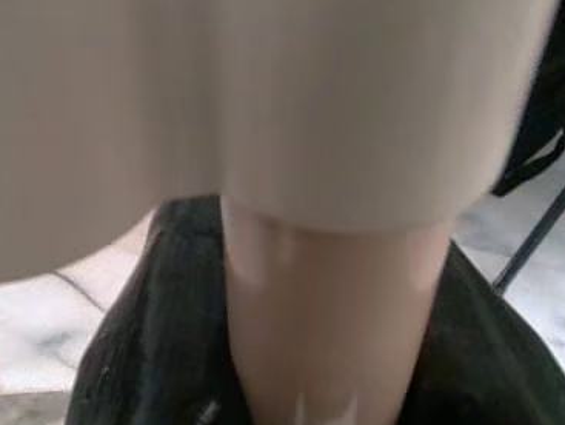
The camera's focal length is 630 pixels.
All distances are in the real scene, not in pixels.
What's the straight distance from the spot at (x=130, y=99) over to the spot at (x=217, y=354)?

Approximately 2.7 cm.

Please identify which of the spot at (x=130, y=99) and the spot at (x=36, y=354) is nearest the camera.

That would be the spot at (x=130, y=99).

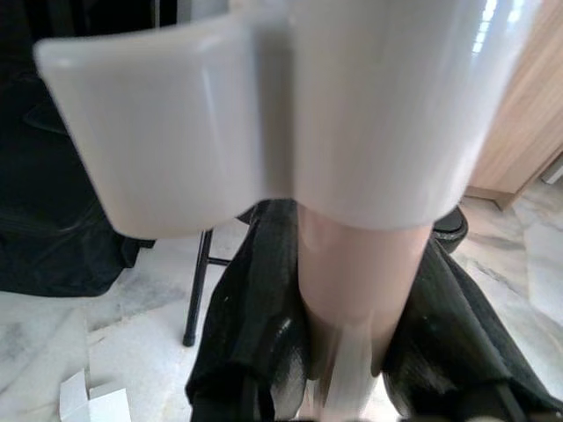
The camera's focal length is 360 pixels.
What's the straight distance from the spot at (x=540, y=225) over to the spot at (x=427, y=171)?

Approximately 137.6 cm.

Please identify which of the spot at (x=527, y=221) and the spot at (x=427, y=171) is nearest the camera.

That would be the spot at (x=427, y=171).

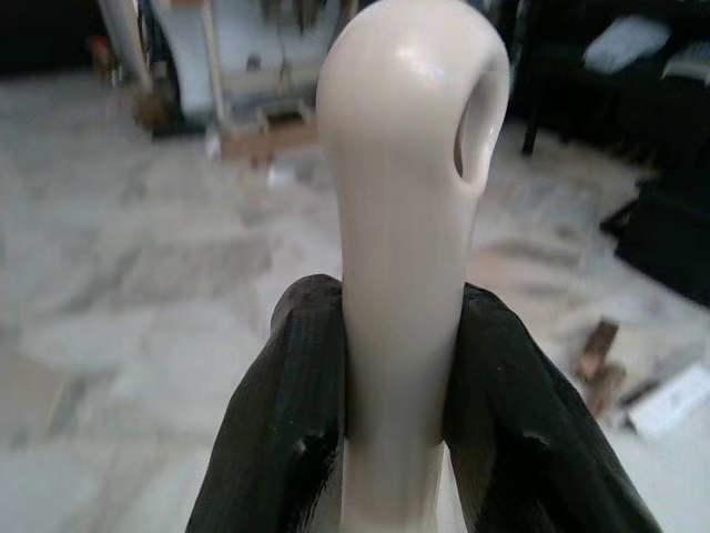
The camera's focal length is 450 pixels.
What's the straight distance from the spot at (x=513, y=368) over to the spot at (x=21, y=456)?

Approximately 108.9 cm.

Please identify which of the spot at (x=37, y=396) and the spot at (x=488, y=315) is nearest the camera.

That would be the spot at (x=488, y=315).

